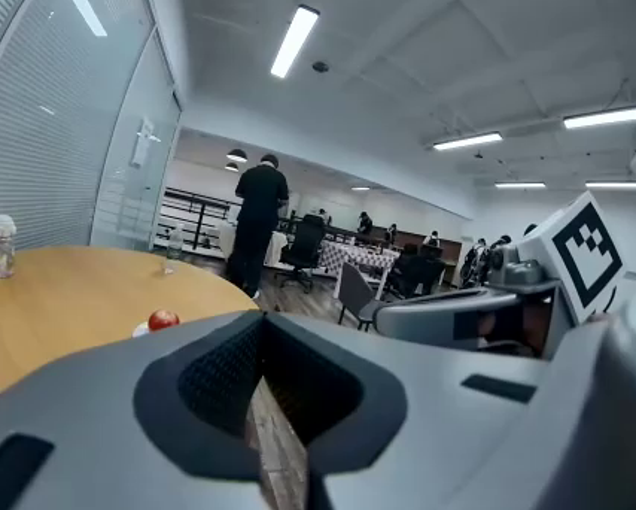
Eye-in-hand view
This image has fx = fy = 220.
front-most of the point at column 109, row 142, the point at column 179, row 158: the point at column 109, row 142
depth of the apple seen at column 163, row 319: 0.46 metres
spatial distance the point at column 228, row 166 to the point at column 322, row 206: 2.51 metres
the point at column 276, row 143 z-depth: 3.43 metres
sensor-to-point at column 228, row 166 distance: 4.75 metres
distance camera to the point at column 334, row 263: 3.65 metres
